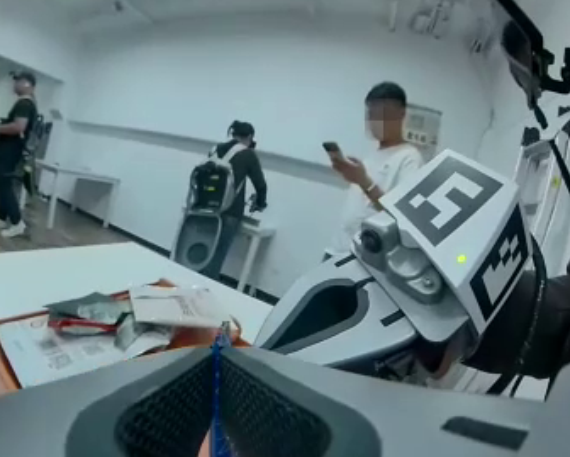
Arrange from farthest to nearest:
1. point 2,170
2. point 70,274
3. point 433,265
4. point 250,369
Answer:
1. point 2,170
2. point 70,274
3. point 433,265
4. point 250,369

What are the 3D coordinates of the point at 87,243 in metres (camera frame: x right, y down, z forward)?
(-2.128, 0.185, 2.248)

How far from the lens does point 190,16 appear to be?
8.260 feet

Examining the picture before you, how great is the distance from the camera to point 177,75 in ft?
8.538

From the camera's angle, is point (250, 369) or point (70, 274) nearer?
point (250, 369)

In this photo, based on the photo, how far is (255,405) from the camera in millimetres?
79

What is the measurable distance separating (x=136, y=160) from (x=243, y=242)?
1.783 metres

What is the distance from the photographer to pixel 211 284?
59.4cm

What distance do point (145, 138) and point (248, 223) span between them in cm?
186.1

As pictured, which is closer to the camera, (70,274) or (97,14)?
(70,274)

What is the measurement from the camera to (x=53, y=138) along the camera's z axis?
3.069 metres

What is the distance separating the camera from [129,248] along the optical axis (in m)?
0.618

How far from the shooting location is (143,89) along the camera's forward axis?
2.696 meters

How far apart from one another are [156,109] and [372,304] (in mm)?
3328

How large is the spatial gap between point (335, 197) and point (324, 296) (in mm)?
2286

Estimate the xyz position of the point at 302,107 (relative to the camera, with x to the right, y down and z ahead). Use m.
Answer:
(0.209, -1.159, 2.398)

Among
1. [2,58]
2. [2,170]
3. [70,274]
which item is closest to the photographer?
[70,274]

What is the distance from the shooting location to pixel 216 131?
8.434 ft

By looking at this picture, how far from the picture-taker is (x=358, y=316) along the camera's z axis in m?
0.165

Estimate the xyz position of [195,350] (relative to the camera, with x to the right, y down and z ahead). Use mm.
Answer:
(-34, 51, 95)

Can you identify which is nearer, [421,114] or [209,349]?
[209,349]

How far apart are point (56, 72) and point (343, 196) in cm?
458.3

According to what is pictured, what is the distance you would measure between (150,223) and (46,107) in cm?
317.7
